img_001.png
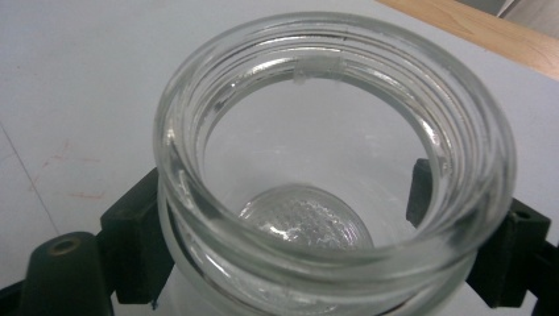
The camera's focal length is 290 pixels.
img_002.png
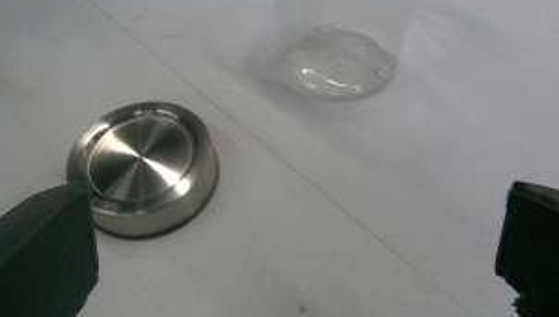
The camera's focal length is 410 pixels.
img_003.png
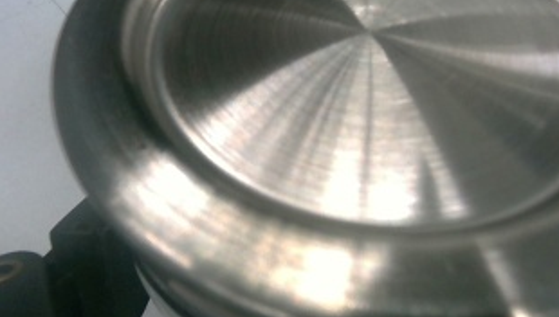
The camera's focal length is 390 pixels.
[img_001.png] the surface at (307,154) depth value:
174 millimetres
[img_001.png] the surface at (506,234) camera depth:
66 millimetres
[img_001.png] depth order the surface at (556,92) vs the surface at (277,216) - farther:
the surface at (556,92)
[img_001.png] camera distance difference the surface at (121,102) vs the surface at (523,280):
125 millimetres
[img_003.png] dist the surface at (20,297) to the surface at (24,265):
8 millimetres
